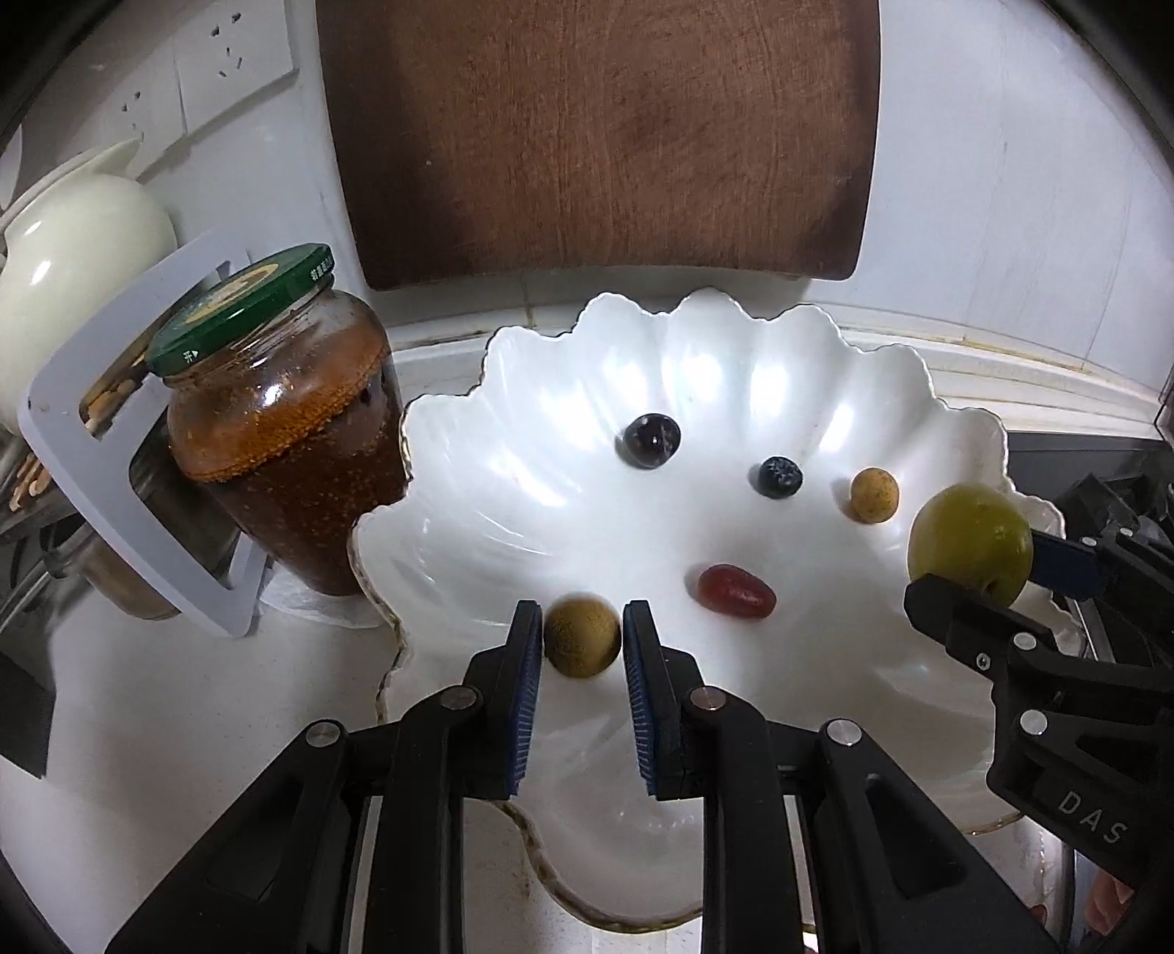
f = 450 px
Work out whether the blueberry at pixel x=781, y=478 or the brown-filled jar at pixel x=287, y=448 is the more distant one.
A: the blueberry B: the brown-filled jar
A
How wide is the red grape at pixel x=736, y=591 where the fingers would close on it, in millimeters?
19mm
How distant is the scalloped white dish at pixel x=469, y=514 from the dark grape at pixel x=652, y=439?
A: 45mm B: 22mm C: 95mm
C
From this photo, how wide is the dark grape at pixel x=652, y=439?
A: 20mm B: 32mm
B
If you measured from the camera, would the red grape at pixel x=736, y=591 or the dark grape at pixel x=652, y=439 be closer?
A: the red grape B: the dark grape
A
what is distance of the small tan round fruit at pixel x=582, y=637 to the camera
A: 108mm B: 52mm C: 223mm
A
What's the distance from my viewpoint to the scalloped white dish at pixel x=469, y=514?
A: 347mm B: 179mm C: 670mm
B
